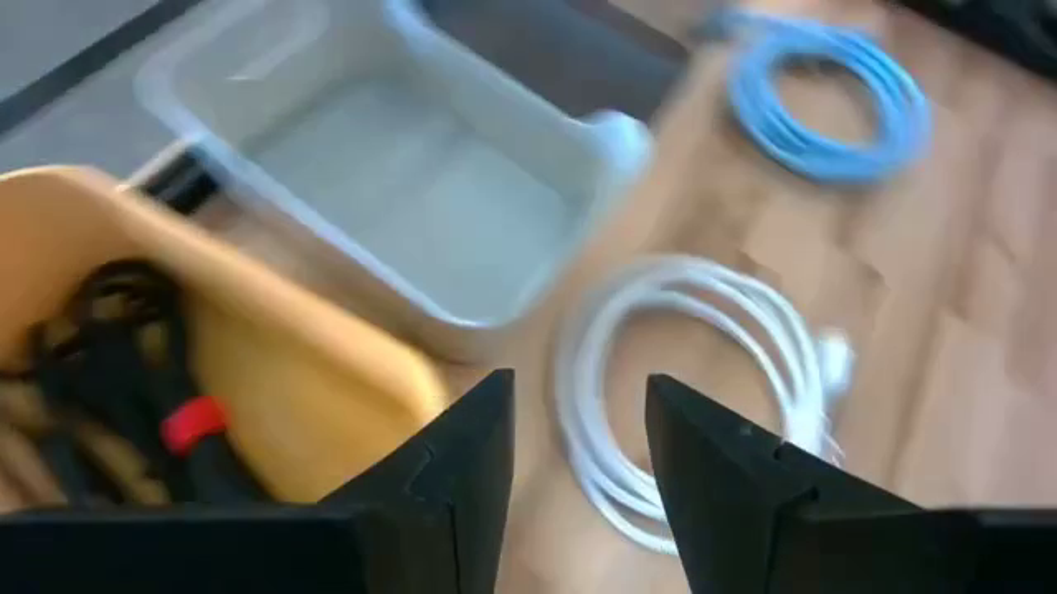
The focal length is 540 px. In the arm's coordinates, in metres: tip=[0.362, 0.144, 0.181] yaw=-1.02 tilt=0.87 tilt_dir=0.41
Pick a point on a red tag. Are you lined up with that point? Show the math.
Red tag: pixel (194, 424)
Going straight down, the gripper lands at: (501, 510)
Error right in the picture ≈ -0.132 m
Error up in the picture ≈ 0.026 m
Picture right, in the arm's axes = (cos(yaw), sin(yaw)) = (cos(-1.02), sin(-1.02)) = (0.523, -0.852)
Picture up, in the arm's axes = (-sin(yaw), cos(yaw)) = (0.852, 0.523)
Move = error right × picture right + error up × picture up = -0.132 × (0.523, -0.852) + 0.026 × (0.852, 0.523) = (-0.047, 0.126) m
Target = tip + move = (0.362, 0.144) + (-0.047, 0.126) = (0.315, 0.270) m
Distance to move = √((-0.047)² + 0.126²) = 0.134 m
Lined up (within 0.02 m)? 0.134 ≥ 0.02, so no
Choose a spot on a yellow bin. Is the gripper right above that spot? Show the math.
Yellow bin: pixel (250, 411)
Going straight down, the gripper lands at: (501, 510)
Error right in the picture ≈ -0.124 m
Error up in the picture ≈ 0.043 m
Picture right, in the arm's axes = (cos(yaw), sin(yaw)) = (cos(-1.02), sin(-1.02)) = (0.523, -0.852)
Picture up, in the arm's axes = (-sin(yaw), cos(yaw)) = (0.852, 0.523)
Move = error right × picture right + error up × picture up = -0.124 × (0.523, -0.852) + 0.043 × (0.852, 0.523) = (-0.028, 0.128) m
Target = tip + move = (0.362, 0.144) + (-0.028, 0.128) = (0.334, 0.272) m
Distance to move = √((-0.028)² + 0.128²) = 0.131 m
Lined up (within 0.02 m)? 0.131 ≥ 0.02, so no
